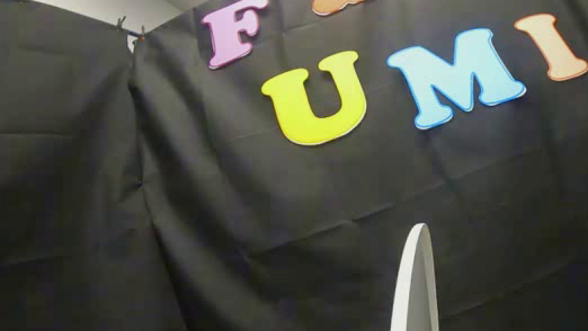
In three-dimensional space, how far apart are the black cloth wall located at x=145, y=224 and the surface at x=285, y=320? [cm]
60.3 cm.
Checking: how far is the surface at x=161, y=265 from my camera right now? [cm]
117.4 cm.
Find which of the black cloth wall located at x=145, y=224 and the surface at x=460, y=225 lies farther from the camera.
The black cloth wall located at x=145, y=224.
